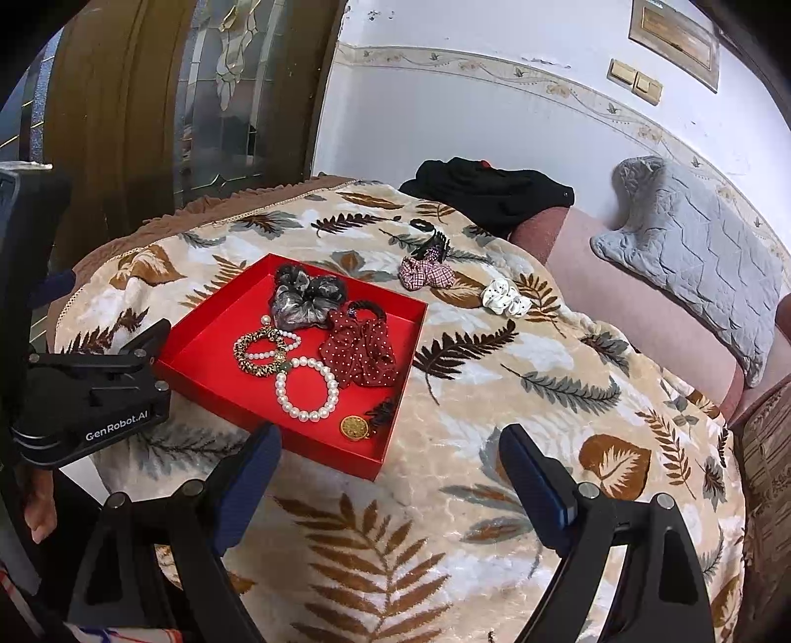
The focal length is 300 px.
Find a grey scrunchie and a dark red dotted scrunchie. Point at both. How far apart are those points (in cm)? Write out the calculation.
Grey scrunchie: pixel (304, 297), depth ≈ 33.6 cm
Dark red dotted scrunchie: pixel (363, 353), depth ≈ 31.0 cm
Difference in the image plane ≈ 9.6 cm
Depth difference = 33.6 - 31.0 = 2.6 cm
Total distance = √(difference in the image plane² + depth difference²) = √(9.6² + 2.6²) = 9.9 cm
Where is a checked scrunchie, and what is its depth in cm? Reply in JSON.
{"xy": [425, 274], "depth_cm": 46.7}
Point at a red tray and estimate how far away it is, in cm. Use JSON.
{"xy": [212, 326], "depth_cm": 30.5}
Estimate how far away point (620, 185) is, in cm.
59.4
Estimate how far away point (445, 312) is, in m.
0.440
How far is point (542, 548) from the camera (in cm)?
19.5
